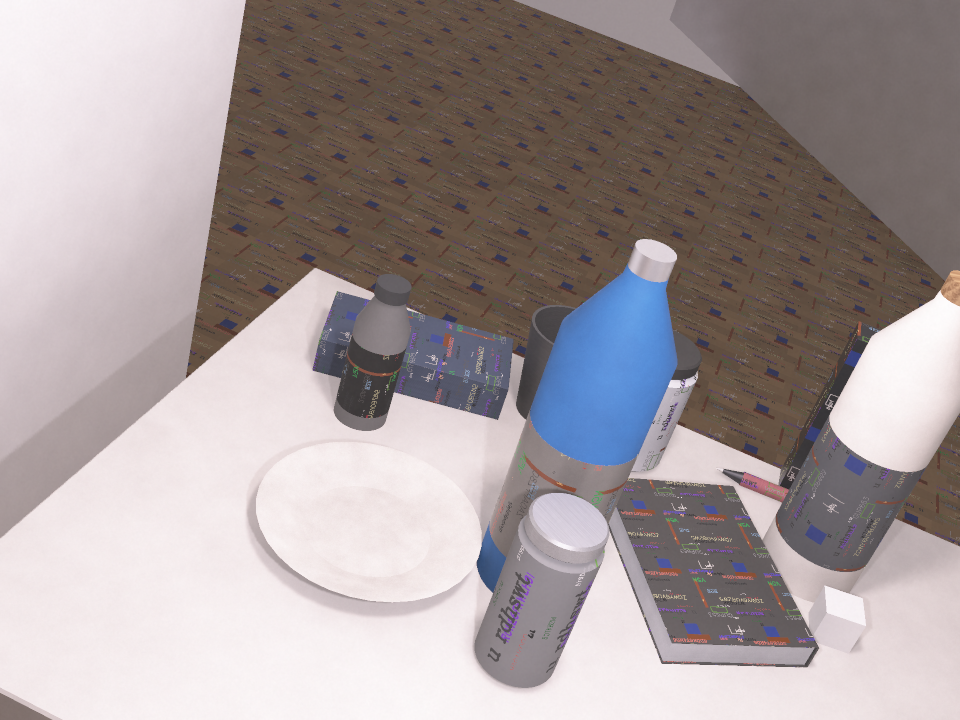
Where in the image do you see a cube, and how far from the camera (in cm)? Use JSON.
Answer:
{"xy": [837, 619], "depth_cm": 98.6}

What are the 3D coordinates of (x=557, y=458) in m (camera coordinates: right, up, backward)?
(0.056, -0.072, -0.865)

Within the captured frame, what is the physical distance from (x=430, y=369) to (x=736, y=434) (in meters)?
2.023

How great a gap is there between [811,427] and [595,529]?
392 mm

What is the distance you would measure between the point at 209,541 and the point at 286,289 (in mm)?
2135

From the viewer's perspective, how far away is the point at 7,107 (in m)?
0.891

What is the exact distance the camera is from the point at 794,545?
103.1 cm

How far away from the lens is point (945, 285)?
3.009ft

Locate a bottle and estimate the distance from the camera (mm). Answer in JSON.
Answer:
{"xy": [592, 401], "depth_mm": 832}

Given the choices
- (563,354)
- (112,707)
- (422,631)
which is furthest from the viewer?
(422,631)

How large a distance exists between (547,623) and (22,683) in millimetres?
349

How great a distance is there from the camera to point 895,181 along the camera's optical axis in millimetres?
4420

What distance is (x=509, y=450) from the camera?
1.109 metres

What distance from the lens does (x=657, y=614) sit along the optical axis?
95.3 cm

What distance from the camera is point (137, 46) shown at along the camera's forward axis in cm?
102.7

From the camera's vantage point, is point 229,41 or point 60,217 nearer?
point 60,217

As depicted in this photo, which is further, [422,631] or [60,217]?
[60,217]

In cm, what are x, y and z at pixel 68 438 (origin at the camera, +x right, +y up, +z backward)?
(-41.7, -8.0, -120.8)

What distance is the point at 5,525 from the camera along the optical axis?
45.58 inches
